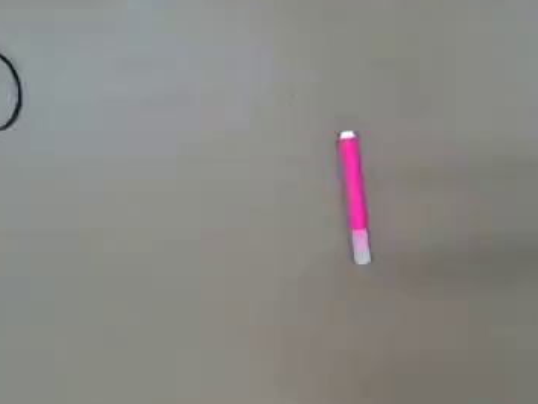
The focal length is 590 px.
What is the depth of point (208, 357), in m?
0.63
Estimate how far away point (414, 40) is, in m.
0.56
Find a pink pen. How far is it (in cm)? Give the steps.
Position in the image: (354, 193)
Edge pixels: (347, 130), (362, 265)
Size in the image = √((362 - 347)² + (265 - 130)²) = 136 px
Physical size ≈ 13.5 cm
Depth = focal length × physical size / size in the image = 590 × 13.5 / 136 = 58.6 cm
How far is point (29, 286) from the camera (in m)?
0.61
